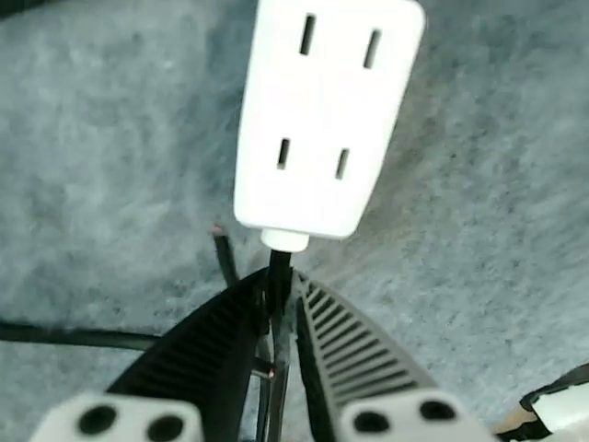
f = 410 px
> Between point (225, 282) and the white outlet socket at pixel (322, 119), which is nearer the lens?
white outlet socket at pixel (322, 119)
> Between point (444, 276) and point (282, 132), which is nearer the lens?
point (282, 132)
> Between point (91, 325) and point (35, 145), which is nearer the lens?
point (35, 145)
> Between point (544, 100) and point (465, 425), which is nearer the lens?
point (465, 425)
